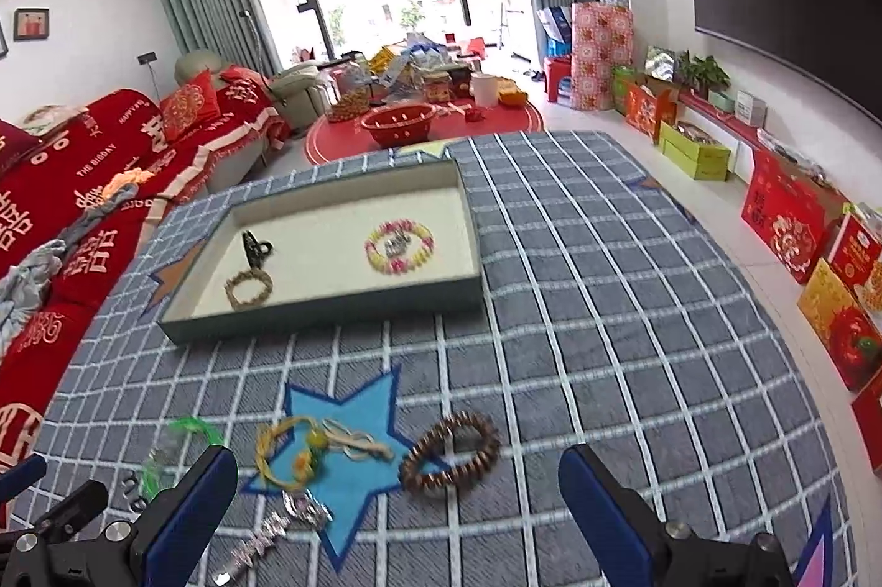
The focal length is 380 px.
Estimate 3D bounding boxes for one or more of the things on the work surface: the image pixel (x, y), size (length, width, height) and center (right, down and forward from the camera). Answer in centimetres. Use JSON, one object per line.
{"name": "brown beaded bracelet", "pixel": [410, 476], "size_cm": [5.9, 3.7, 1.5], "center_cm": [0.6, 9.0, 19.9]}

